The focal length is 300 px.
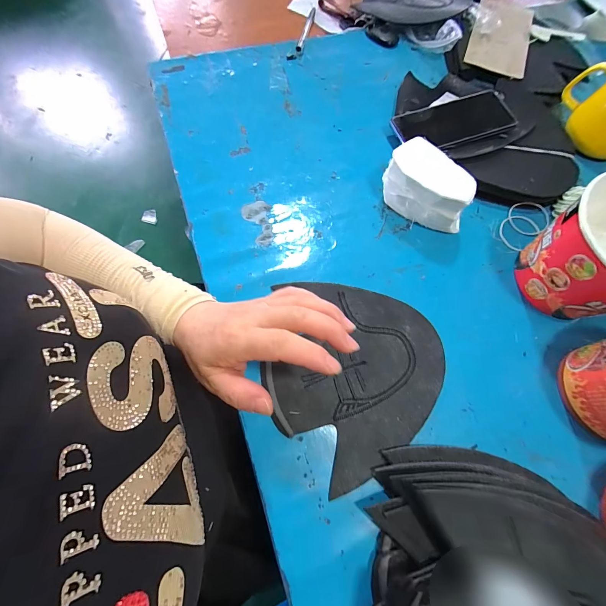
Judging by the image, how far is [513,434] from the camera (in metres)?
0.30

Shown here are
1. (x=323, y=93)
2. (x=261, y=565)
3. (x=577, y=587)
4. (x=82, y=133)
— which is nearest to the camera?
(x=577, y=587)

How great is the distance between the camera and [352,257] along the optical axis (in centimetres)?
35.7

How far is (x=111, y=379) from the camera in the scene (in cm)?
17.6

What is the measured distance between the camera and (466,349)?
324 millimetres

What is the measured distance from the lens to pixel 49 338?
163 mm

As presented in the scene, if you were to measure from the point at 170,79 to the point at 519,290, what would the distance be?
565 mm

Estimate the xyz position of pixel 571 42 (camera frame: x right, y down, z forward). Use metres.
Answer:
(0.436, -0.424, 0.481)

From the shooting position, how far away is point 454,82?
1.397 ft

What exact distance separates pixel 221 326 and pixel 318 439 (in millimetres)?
151

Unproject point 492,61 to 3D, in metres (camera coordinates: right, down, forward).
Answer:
(0.286, -0.364, 0.446)

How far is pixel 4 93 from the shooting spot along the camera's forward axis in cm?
133.9

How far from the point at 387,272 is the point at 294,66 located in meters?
0.38

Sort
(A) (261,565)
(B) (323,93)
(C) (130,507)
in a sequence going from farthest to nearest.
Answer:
(B) (323,93), (A) (261,565), (C) (130,507)

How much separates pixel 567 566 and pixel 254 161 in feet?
1.65

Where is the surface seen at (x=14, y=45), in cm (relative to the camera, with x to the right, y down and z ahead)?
(-130.8, -116.8, 134.2)

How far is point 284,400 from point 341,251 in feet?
0.61

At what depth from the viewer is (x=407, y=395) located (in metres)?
0.30

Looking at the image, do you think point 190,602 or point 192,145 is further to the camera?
point 192,145

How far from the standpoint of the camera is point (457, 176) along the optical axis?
32.6 centimetres

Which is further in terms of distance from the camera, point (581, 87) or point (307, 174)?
point (581, 87)

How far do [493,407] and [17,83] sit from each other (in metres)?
2.15

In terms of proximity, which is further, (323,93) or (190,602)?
(323,93)
